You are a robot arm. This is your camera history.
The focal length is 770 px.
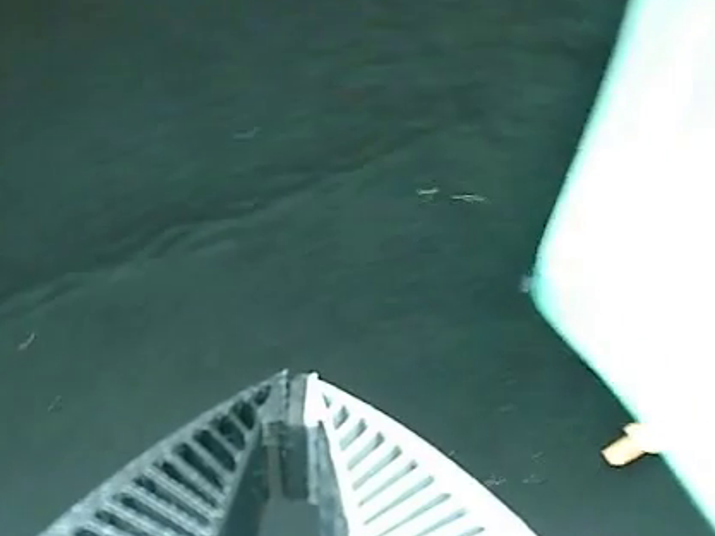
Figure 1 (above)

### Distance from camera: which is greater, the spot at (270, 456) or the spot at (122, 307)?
the spot at (122, 307)

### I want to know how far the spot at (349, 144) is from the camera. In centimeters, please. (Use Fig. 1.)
27.6 cm

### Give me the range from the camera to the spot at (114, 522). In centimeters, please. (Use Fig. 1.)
9.5 cm

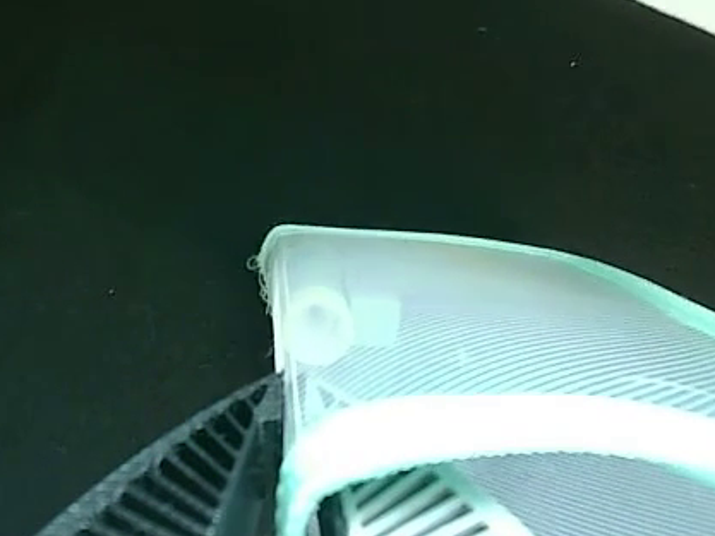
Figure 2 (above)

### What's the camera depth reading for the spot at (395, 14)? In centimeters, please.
31.5 cm

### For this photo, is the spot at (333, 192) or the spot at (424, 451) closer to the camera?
the spot at (424, 451)

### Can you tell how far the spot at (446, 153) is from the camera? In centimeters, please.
30.6 cm

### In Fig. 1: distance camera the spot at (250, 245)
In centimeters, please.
28.1 cm

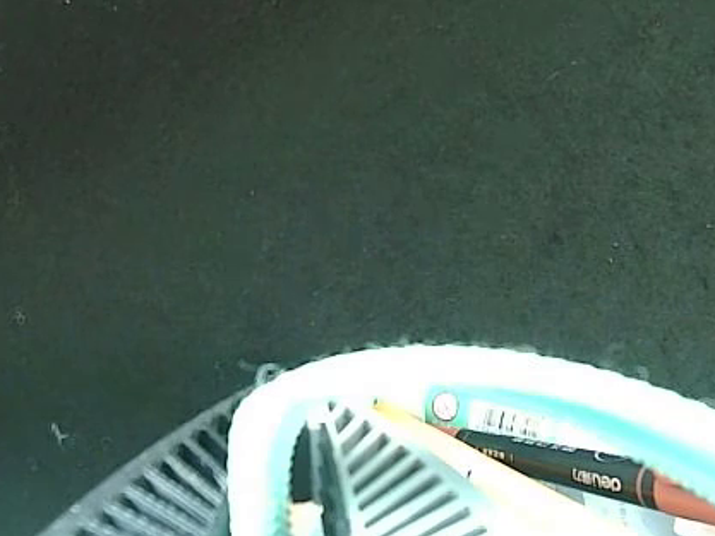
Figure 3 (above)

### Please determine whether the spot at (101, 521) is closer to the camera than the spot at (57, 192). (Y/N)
Y

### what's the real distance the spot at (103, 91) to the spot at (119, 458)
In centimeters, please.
14.4 cm

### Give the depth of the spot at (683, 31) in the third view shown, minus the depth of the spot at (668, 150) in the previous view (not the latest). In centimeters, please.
-4.2 cm

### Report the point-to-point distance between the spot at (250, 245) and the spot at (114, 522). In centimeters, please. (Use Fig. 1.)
19.1 cm

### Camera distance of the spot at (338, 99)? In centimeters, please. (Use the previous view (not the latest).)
30.3 cm

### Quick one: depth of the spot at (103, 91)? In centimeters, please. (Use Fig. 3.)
31.4 cm

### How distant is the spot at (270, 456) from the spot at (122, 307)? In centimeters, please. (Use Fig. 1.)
18.3 cm

